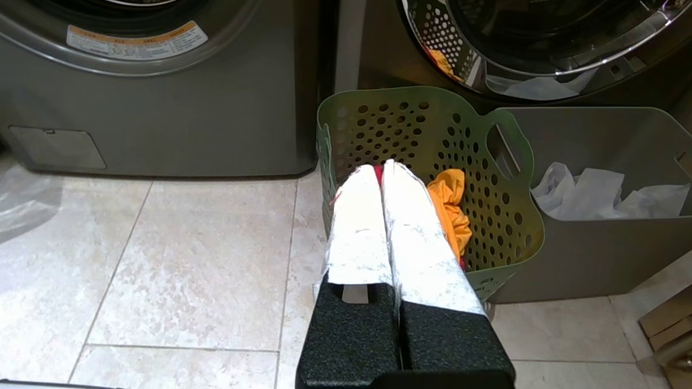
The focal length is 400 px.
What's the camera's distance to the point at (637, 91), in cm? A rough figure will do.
76
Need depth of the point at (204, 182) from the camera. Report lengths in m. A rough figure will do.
0.96
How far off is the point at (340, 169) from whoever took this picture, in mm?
827
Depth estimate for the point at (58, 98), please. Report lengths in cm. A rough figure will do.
76
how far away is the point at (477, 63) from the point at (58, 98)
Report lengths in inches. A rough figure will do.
31
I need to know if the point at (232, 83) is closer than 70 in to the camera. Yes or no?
yes
